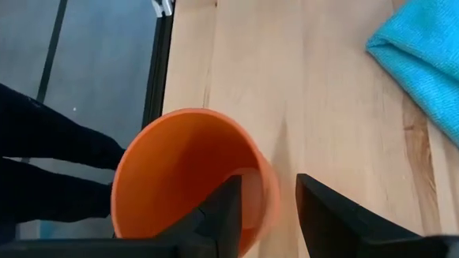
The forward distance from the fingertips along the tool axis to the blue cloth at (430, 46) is 99 mm.
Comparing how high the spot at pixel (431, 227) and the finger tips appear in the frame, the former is lower.
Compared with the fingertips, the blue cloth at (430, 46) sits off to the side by 121 mm to the right.
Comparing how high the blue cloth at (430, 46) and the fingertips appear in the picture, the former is higher.
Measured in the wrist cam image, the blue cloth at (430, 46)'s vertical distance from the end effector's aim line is 56 mm up.
